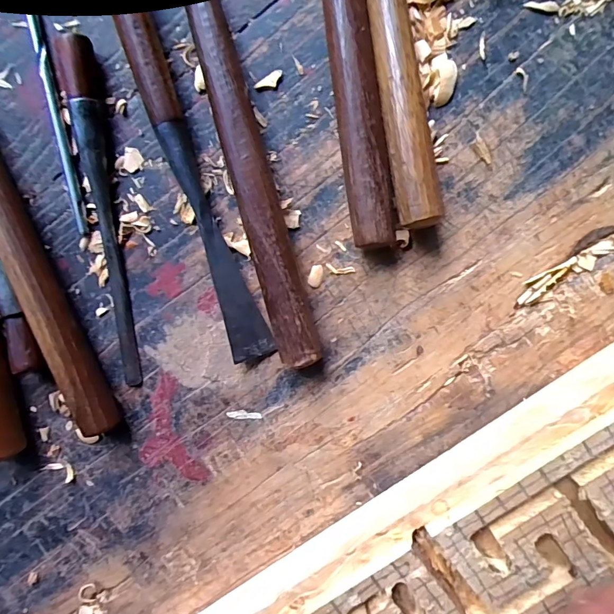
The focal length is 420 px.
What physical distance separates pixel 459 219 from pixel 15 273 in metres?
0.194

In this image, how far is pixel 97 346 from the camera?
0.658 feet

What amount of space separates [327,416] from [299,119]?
5.37 inches

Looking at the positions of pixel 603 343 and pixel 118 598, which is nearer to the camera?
pixel 603 343

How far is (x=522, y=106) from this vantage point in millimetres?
183

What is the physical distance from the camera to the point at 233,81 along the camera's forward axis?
0.170 m

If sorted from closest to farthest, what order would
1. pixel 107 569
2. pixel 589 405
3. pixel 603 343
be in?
pixel 589 405
pixel 603 343
pixel 107 569

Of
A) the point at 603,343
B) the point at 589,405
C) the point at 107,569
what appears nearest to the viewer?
the point at 589,405

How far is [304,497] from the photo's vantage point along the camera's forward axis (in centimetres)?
20.8

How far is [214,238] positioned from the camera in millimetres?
186

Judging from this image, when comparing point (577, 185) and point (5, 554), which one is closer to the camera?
point (577, 185)

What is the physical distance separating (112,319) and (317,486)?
12.7 centimetres

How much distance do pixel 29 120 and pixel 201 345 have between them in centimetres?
12.7

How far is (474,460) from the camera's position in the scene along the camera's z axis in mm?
182

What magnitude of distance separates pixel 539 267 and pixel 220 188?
148 mm

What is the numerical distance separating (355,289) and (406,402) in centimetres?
5.9

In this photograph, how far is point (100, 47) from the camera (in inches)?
7.22

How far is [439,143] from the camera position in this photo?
0.185 metres

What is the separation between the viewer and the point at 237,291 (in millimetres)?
190

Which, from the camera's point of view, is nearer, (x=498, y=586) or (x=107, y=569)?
(x=498, y=586)

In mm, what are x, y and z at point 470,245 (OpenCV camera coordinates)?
(74, -27, 190)

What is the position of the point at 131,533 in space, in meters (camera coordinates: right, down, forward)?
(-0.088, 0.114, 0.213)

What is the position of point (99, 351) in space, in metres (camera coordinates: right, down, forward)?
(-0.098, 0.021, 0.201)
